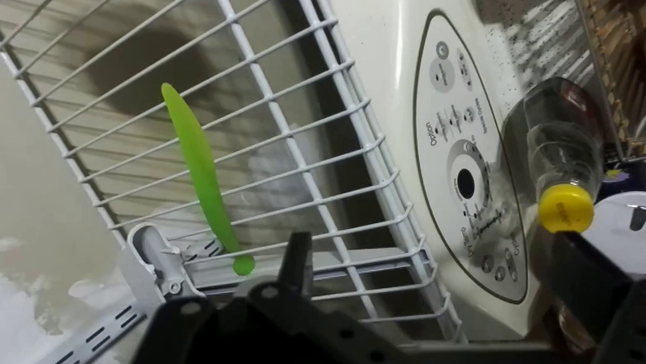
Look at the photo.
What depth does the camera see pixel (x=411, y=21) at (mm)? 429
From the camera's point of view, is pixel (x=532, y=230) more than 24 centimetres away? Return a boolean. True
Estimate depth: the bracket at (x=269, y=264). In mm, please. 363
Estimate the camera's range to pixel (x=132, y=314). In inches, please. 17.3
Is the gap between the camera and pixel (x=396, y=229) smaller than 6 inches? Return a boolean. False
